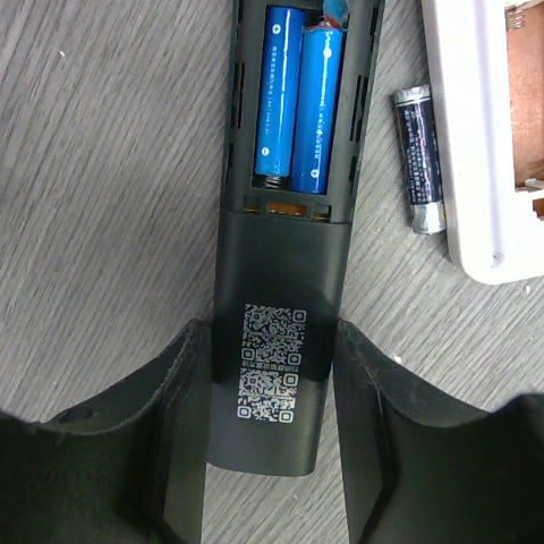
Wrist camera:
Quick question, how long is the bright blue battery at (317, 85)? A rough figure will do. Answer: ~4 cm
